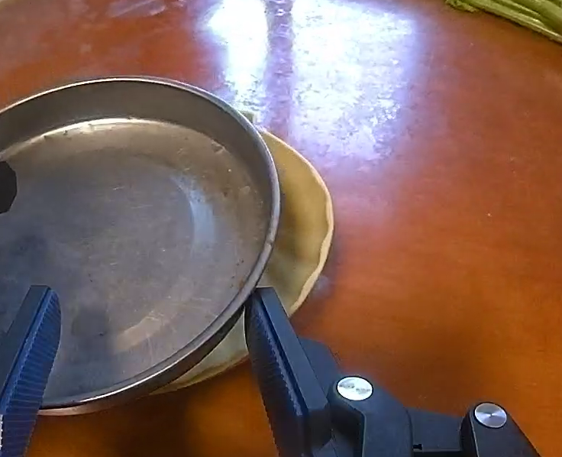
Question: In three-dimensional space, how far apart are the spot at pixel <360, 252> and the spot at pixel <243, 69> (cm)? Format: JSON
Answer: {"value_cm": 17.9}

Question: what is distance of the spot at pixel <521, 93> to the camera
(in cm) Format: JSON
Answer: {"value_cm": 32.8}

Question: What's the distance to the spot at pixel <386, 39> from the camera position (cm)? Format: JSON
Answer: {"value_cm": 37.1}

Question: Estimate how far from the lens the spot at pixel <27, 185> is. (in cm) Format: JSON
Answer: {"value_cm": 16.9}

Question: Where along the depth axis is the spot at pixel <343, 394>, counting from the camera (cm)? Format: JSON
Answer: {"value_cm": 8.2}

